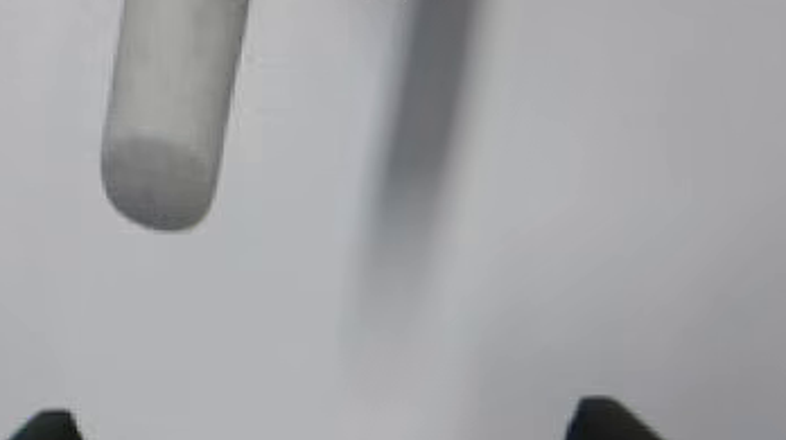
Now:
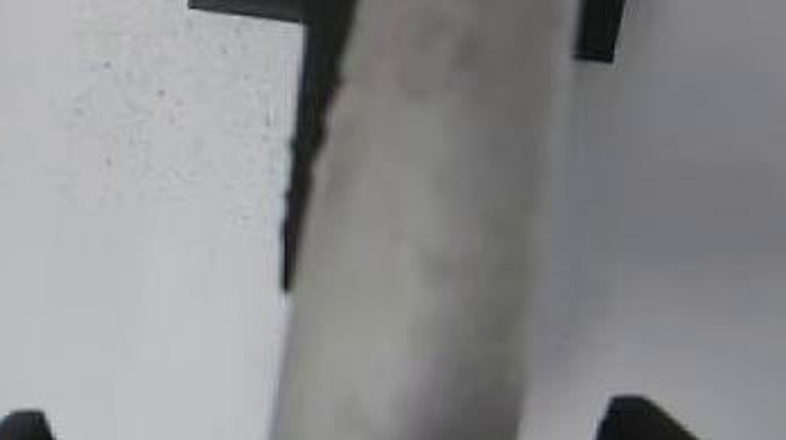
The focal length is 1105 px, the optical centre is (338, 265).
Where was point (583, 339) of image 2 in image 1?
[449, 139]
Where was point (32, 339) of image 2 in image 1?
[40, 128]
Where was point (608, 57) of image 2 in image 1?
out of view
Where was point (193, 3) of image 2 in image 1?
out of view
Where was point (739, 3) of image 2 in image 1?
out of view
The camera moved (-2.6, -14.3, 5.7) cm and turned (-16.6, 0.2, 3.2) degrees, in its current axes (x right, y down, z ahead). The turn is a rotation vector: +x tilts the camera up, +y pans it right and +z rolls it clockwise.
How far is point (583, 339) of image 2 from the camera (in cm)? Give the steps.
Match in image 1: (449, 139)
Lens distortion: small
Without the rotation = (449, 139) rotated by (16.6, -0.2, -3.2) degrees = (437, -213)
Parallax in y = -213 − 339 = -552 px
Pixels from centre = -213 − 265 = -478 px
Depth = (focal length × move down − pixels from centre × move ahead) / parallax = (1105 × (-14.3) − (-478) × 5.7) / (-552) = (-15801.5 − (-2724.6)) / (-552) = -13076.9 / (-552) = 23.7 cm
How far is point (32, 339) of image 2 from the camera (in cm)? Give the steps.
Match in image 1: (40, 128)
Lens distortion: small
Without the rotation = (40, 128) rotated by (16.6, -0.2, -3.2) degrees = (-6, -200)
Parallax in y = -200 − 339 = -539 px
Pixels from centre = -200 − 265 = -465 px
Depth = (focal length × move down − pixels from centre × move ahead) / parallax = (1105 × (-14.3) − (-465) × 5.7) / (-539) = (-15801.5 − (-2650.5)) / (-539) = -13151 / (-539) = 24.4 cm
